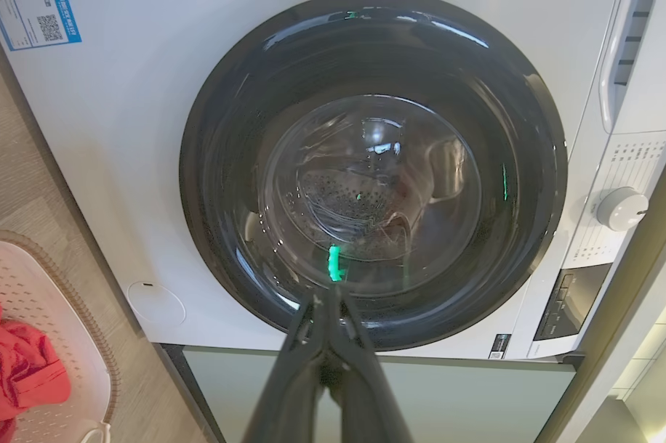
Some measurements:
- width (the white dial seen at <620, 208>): 4.9 centimetres
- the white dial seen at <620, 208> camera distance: 40.8 centimetres
